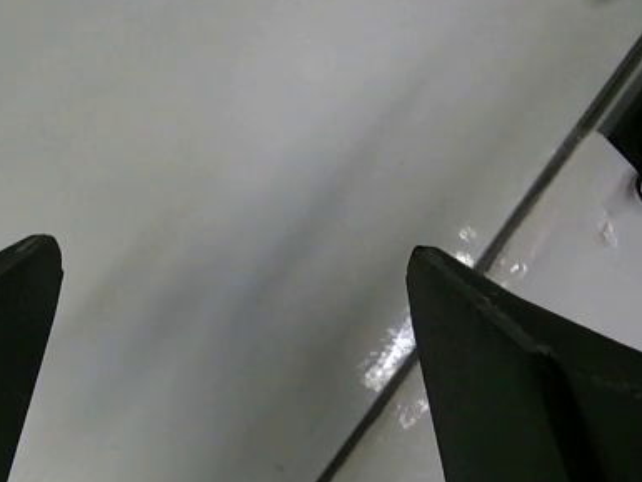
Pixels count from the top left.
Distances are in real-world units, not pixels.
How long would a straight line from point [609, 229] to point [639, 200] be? 1.1 in
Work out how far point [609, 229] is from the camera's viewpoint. 14.2 in
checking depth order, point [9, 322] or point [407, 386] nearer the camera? point [9, 322]
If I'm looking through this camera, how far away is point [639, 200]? 14.6 in
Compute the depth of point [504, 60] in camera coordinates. 14.3 in
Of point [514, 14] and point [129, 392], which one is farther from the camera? point [514, 14]
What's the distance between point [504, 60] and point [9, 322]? 12.4 in
